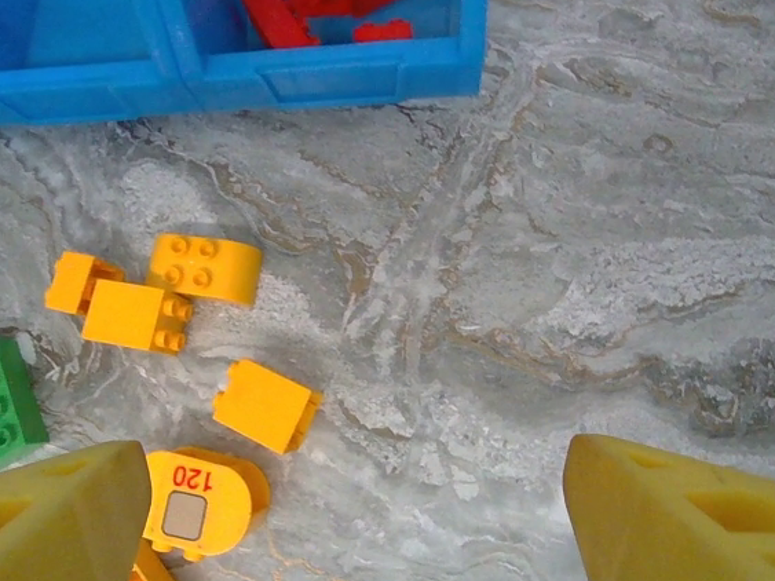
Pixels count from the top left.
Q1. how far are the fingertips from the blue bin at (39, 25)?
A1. Roughly 399 mm.

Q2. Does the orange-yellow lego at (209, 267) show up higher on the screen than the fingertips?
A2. Yes.

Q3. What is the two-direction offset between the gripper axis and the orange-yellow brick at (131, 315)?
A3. Shift 111 mm left and 68 mm down.

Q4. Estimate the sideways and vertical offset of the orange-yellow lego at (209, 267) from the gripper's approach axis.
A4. Shift 75 mm left and 53 mm down.

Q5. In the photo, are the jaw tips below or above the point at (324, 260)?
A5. In the photo, the jaw tips are below the point at (324, 260).

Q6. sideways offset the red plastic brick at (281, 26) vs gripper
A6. Maybe 39 mm left.

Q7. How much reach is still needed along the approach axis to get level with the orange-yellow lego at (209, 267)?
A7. Roughly 187 mm.

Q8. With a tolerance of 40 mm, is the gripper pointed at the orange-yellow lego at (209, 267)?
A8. No.

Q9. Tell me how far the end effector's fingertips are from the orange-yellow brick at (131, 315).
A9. 209 mm away.

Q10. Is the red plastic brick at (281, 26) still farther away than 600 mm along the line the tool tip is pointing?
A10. No.

